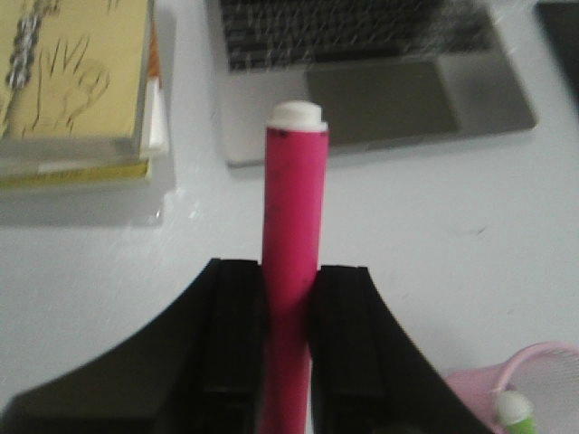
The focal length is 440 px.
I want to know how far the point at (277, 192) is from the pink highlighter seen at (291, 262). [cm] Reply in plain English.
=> About 1.7 cm.
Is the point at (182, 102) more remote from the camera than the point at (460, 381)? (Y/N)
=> Y.
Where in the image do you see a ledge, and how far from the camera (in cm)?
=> I can't tell, because I don't see any ledge.
